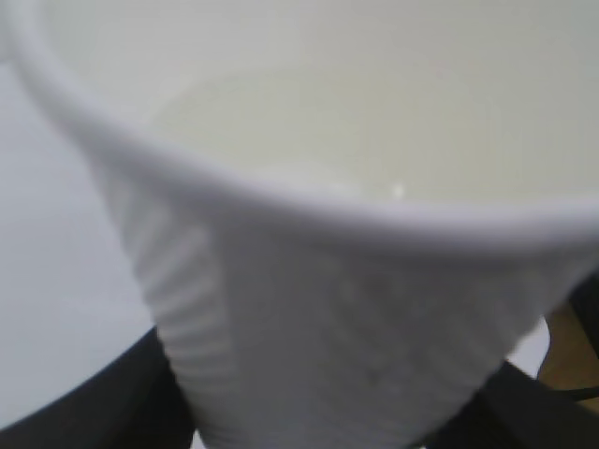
Please report the distance between the lens and the surface at (131, 292). Report lengths in inches.
=> 11.4 inches
Please report the distance between the lens and the surface at (52, 229). Report lengths in inches.
=> 12.9 inches
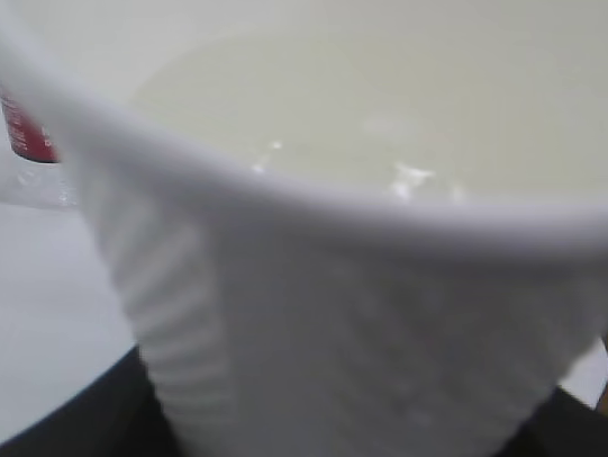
Please report the distance between the lens and the surface at (6, 207). Report lengths in inches.
=> 13.7 inches
Please report the distance between the lens and the surface at (2, 248). Report lengths in inches.
=> 12.6 inches
